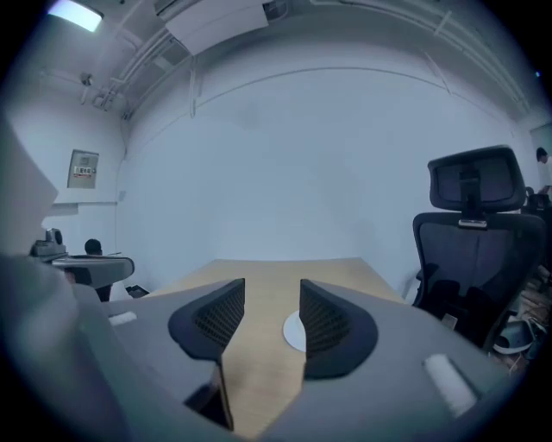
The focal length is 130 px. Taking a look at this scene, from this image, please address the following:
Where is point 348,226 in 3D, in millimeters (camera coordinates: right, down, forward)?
(415, 47, 680)

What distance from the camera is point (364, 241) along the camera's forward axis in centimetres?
65.9

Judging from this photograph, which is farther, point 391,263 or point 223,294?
point 391,263

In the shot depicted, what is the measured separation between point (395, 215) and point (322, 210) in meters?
0.458

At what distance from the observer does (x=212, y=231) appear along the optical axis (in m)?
0.888

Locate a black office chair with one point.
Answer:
(475, 233)

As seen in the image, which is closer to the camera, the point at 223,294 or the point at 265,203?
the point at 223,294

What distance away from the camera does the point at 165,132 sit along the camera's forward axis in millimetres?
1039

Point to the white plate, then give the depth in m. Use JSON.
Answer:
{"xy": [294, 331], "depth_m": 0.273}

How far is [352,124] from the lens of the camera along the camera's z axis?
2.128 ft

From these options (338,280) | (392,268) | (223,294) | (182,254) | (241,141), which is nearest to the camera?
(223,294)

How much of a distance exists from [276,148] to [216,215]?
60.2 cm

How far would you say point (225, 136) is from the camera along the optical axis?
85.2cm

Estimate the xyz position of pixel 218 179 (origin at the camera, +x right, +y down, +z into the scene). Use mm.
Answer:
(-405, -273, 868)

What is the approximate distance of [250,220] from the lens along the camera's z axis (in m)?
0.816

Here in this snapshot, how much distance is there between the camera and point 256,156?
798 mm

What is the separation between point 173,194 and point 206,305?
4.277ft

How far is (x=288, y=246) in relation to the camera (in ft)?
2.501

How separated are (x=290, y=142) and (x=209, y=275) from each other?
909 millimetres

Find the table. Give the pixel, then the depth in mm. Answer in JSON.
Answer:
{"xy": [284, 273], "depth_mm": 615}
